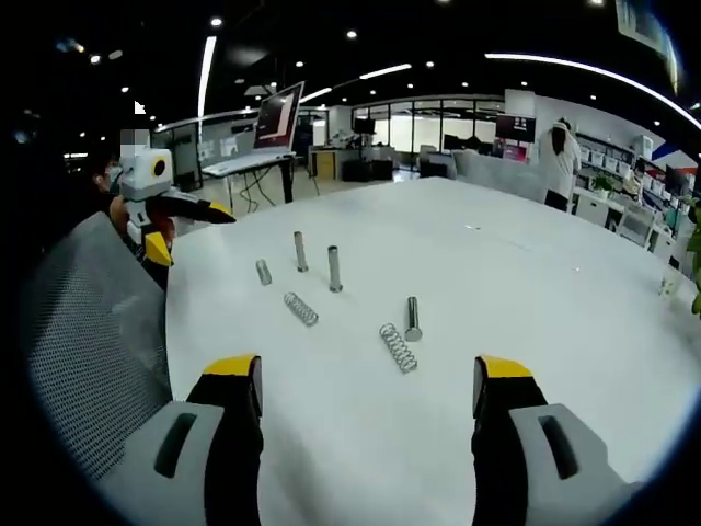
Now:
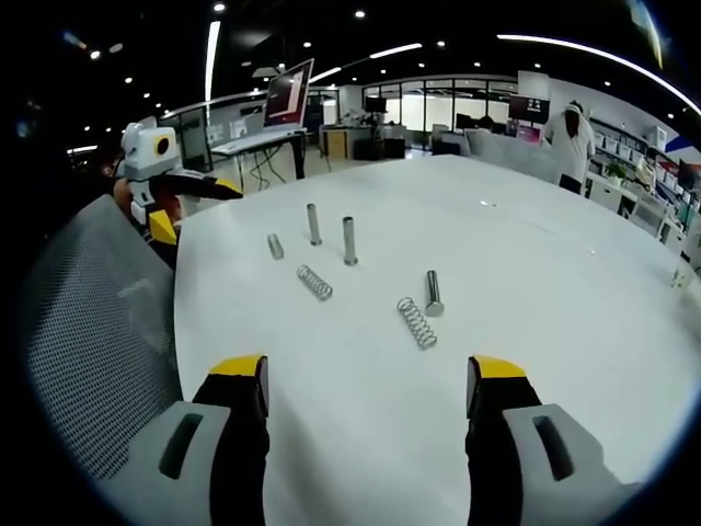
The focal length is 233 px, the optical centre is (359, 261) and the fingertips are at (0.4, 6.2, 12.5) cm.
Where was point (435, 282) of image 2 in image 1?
[415, 307]
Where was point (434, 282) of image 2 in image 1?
[414, 307]
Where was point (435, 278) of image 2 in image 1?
[415, 304]
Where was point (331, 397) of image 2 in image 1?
[317, 418]
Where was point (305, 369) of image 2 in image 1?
[292, 392]
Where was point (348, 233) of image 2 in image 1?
[333, 262]
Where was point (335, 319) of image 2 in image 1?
[320, 344]
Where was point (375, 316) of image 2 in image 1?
[358, 342]
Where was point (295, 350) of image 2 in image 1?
[282, 373]
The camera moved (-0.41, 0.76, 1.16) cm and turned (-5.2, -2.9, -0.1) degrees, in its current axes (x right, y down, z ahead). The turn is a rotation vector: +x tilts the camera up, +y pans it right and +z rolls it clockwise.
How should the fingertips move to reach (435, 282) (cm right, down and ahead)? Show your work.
In image 1: (415, 307)
Lens distortion: small
Without the rotation = (415, 307) rotated by (5.2, 2.9, 0.1) degrees = (427, 286)
Disparity in x = 427 - 435 = -8 px, too small to triangulate
Estimated depth: about 23.5 cm
Right of the camera: about 8.0 cm
Down from the camera: about 2.2 cm
From the fingertips = (right, down, depth) - fingertips = (8.0, 2.2, 23.5) - (0.4, 6.2, 12.5) = (7.6, -4.0, 11.0) cm
Between the fingers? no
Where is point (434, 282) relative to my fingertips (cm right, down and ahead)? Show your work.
In image 1: (414, 307)
Lens distortion: small
Without the rotation = (414, 307) rotated by (5.2, 2.9, 0.1) degrees = (426, 286)
Disparity in x = 426 - 434 = -8 px, too small to triangulate
Estimated depth: about 23.5 cm
Right of the camera: about 7.9 cm
Down from the camera: about 2.2 cm
From the fingertips = (right, down, depth) - fingertips = (7.9, 2.2, 23.5) - (0.4, 6.2, 12.5) = (7.5, -4.0, 11.0) cm
Between the fingers? no
